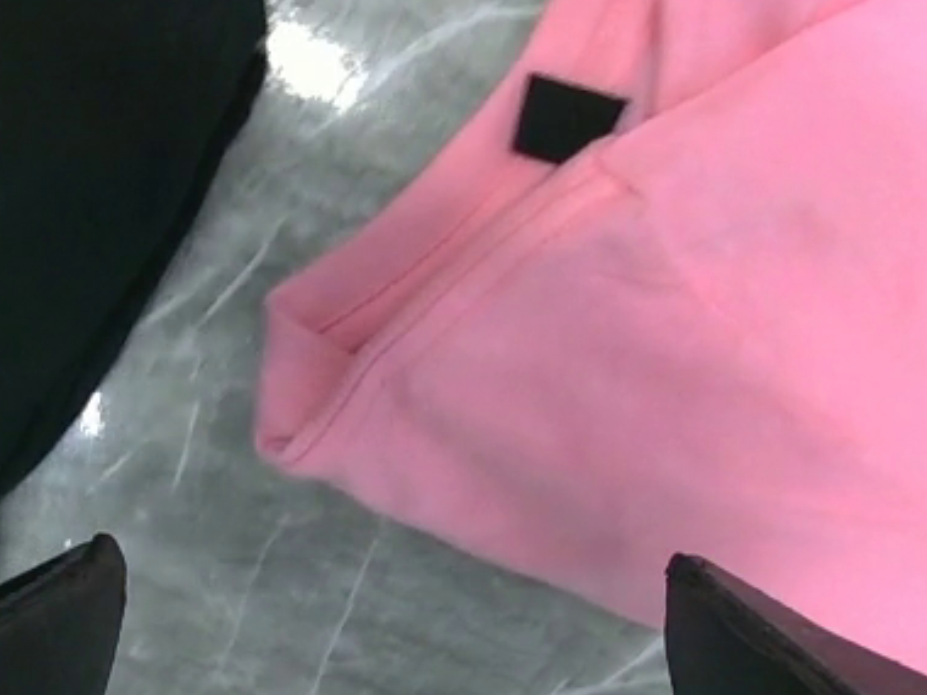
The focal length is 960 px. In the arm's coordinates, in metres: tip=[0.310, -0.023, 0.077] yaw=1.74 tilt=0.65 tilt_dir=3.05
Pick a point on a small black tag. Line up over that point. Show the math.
Small black tag: pixel (564, 115)
Spot straight below the gripper: (354, 478)
Error right in the image ≈ 0.044 m
Error up in the image ≈ 0.074 m
Image right, in the arm's axes = (cos(yaw), sin(yaw)) = (cos(1.74), sin(1.74)) = (-0.168, 0.986)
Image up, in the arm's axes = (-sin(yaw), cos(yaw)) = (-0.986, -0.168)
Move = error right × image right + error up × image up = 0.044 × (-0.168, 0.986) + 0.074 × (-0.986, -0.168) = (-0.080, 0.031) m
Target = tip + move = (0.310, -0.023) + (-0.080, 0.031) = (0.230, 0.008) m
Length of the move = √((-0.080)² + 0.031²) = 0.086 m
Lined up before the move (within 0.02 m)? 0.086 ≥ 0.02, so no
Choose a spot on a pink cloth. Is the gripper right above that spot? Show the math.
Pink cloth: pixel (852, 330)
Spot straight below the gripper: (354, 478)
Error right in the image ≈ 0.112 m
Error up in the image ≈ 0.028 m
Image right, in the arm's axes = (cos(yaw), sin(yaw)) = (cos(1.74), sin(1.74)) = (-0.168, 0.986)
Image up, in the arm's axes = (-sin(yaw), cos(yaw)) = (-0.986, -0.168)
Move = error right × image right + error up × image up = 0.112 × (-0.168, 0.986) + 0.028 × (-0.986, -0.168) = (-0.046, 0.106) m
Target = tip + move = (0.310, -0.023) + (-0.046, 0.106) = (0.264, 0.083) m
Length of the move = √((-0.046)² + 0.106²) = 0.116 m
Lined up (within 0.02 m)? 0.116 ≥ 0.02, so no
